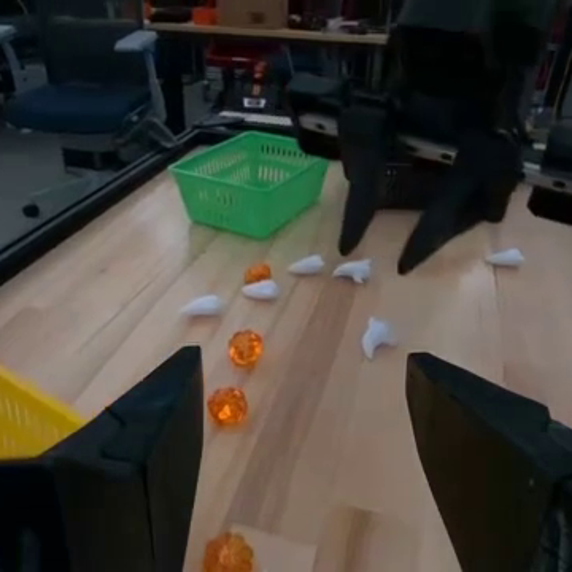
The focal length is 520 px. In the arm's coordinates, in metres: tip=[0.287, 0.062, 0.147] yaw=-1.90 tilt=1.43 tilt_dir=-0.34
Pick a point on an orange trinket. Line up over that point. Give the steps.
Orange trinket: at (228, 548)
Spot straight below the gripper: below the image
Offset right in the image ≈ -0.032 m
Offset up in the image ≈ 0.056 m
Image right, in the arm's axes = (cos(yaw), sin(yaw)) = (cos(-1.90), sin(-1.90)) = (-0.323, -0.946)
Image up, in the arm's axes = (-sin(yaw), cos(yaw)) = (0.946, -0.323)
Move = offset right · image right + offset up · image up = -0.032 · (-0.323, -0.946) + 0.056 · (0.946, -0.323) = (0.063, 0.012) m
New position = tip + move = (0.287, 0.062) + (0.063, 0.012) = (0.350, 0.074) m
Length of the move = √(0.063² + 0.012²) = 0.064 m
Lined up before moving (within 0.02 m)? 0.064 ≥ 0.02, so no
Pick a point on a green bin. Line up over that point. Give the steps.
Green bin: at (239, 200)
Spot straight below the gripper: below the image
Offset right in the image ≈ -0.050 m
Offset up in the image ≈ 0.363 m
Image right, in the arm's axes = (cos(yaw), sin(yaw)) = (cos(-1.90), sin(-1.90)) = (-0.323, -0.946)
Image up, in the arm's axes = (-sin(yaw), cos(yaw)) = (0.946, -0.323)
Move = offset right · image right + offset up · image up = -0.050 · (-0.323, -0.946) + 0.363 · (0.946, -0.323) = (0.360, -0.070) m
New position = tip + move = (0.287, 0.062) + (0.360, -0.070) = (0.647, -0.008) m
Length of the move = √(0.360² + (-0.070)²) = 0.367 m
Lined up before moving (within 0.02 m)? 0.367 ≥ 0.02, so no
